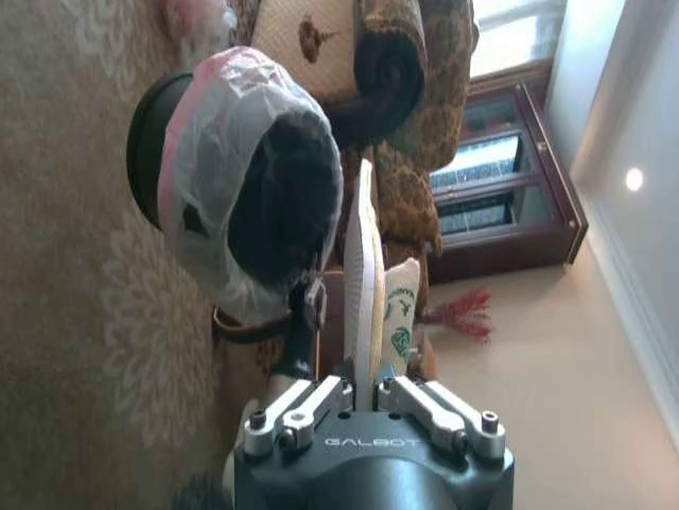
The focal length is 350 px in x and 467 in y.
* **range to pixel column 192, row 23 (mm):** 833
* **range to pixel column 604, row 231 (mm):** 3185
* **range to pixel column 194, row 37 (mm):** 859
